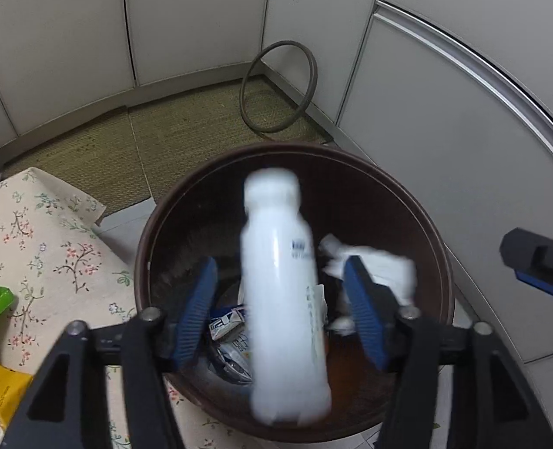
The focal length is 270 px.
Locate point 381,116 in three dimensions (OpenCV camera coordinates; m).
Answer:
(0.210, -0.210, 0.472)

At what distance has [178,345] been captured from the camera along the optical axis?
0.232 feet

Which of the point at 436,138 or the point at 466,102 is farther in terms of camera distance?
the point at 436,138

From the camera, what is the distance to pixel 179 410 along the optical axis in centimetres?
14.8

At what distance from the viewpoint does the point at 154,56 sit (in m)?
0.562

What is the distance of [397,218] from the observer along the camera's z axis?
0.832 ft

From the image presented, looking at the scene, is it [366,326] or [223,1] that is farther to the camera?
[223,1]

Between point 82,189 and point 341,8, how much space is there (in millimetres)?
711

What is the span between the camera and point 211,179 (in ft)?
0.765

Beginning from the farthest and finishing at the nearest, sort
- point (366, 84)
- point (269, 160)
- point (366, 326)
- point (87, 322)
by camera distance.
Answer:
point (366, 84), point (269, 160), point (87, 322), point (366, 326)

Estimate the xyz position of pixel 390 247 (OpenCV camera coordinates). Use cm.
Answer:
(12.4, 2.8, 27.4)

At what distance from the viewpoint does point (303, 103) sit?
22.00 inches

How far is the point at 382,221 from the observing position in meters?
0.271

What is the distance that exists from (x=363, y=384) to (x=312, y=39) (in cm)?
66.7

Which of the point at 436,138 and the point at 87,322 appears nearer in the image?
the point at 87,322

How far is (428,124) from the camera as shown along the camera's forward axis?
1.268 ft

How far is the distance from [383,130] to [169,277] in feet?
1.545

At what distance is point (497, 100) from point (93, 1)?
0.822 metres

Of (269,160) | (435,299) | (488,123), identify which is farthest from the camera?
(488,123)

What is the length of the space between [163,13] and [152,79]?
0.202 meters

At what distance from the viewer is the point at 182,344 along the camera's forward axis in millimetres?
73

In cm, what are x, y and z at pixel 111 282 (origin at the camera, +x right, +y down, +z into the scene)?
(-13.7, 5.3, 19.0)

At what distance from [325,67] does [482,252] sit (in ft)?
1.713
